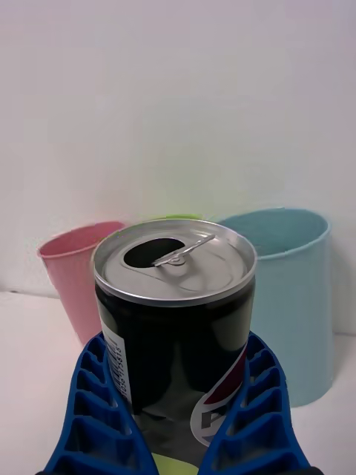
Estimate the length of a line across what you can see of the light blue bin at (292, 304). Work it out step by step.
True size: about 25.2 cm
Edges: (270, 209), (324, 392)
Apparent size = sqrt((324 - 270)^2 + (392 - 209)^2) = 191 px
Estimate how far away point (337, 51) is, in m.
0.33
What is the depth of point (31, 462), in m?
0.38
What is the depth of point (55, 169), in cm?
61.4
